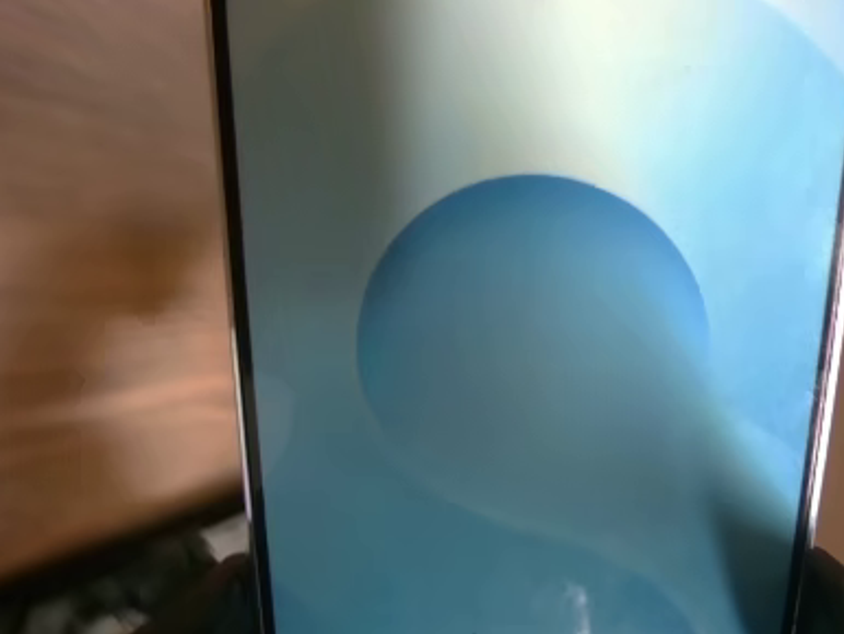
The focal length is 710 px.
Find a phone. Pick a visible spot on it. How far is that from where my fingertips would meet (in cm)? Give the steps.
Where the fingertips would meet: pixel (519, 589), depth ≈ 9.5 cm
Phone: pixel (541, 125), depth ≈ 7.9 cm
Forward = object depth - fingertip depth = 7.9 - 9.5 = -1.6 cm
Right of the fingertips ≈ 0.3 cm
Down from the fingertips ≈ -5.7 cm
Distance = √(forward² + right² + down²) = √((-1.6)² + 0.3² + (-5.7)²) = 5.9 cm
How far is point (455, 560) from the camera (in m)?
0.09
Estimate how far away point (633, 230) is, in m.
0.08
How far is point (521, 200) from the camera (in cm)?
8.0
